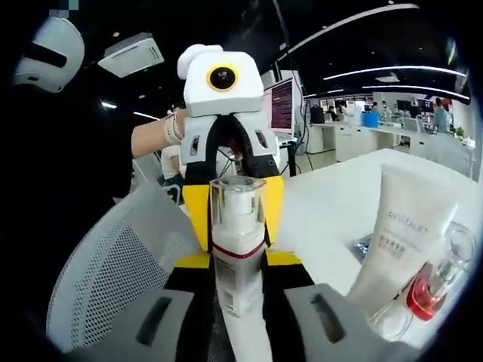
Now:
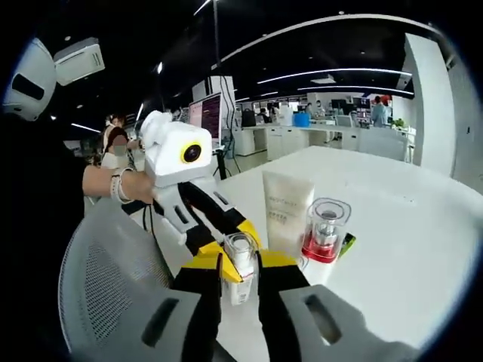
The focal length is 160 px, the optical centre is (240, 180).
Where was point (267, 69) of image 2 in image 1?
[332, 64]
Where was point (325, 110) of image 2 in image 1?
[391, 112]
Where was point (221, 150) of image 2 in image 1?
[294, 142]
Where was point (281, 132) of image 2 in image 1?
[350, 131]
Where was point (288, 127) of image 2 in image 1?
[357, 126]
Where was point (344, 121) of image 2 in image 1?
[411, 125]
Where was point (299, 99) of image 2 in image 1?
[365, 99]
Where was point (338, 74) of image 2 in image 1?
[400, 72]
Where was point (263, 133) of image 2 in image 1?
[331, 132]
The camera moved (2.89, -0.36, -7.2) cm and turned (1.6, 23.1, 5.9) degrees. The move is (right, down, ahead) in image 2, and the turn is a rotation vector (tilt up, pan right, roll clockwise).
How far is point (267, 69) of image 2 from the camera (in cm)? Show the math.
In image 1: (332, 64)
Lens distortion: too large to triangulate
Depth by eye ≈ 388.7 cm
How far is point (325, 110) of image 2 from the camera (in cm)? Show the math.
In image 1: (391, 112)
Lens distortion: too large to triangulate
Depth by eye ≈ 424.2 cm
